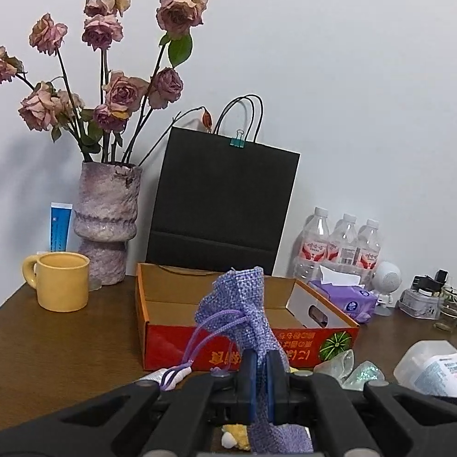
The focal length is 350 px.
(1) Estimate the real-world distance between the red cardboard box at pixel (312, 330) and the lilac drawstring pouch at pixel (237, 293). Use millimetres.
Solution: 351
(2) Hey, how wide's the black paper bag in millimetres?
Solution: 253
